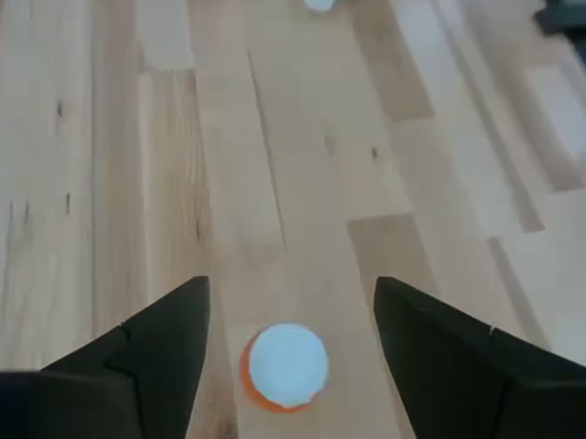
How far forward must the end effector still travel before its fingertips draw level with the white cap at (288, 355) in cm? Answer in JSON. -> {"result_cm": 1.3}
The white cap at (288, 355) — how much sideways and how much up or down to line up in cm? Answer in JSON. Count left and up as positive. -> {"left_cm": 0.2, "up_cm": -3.1}
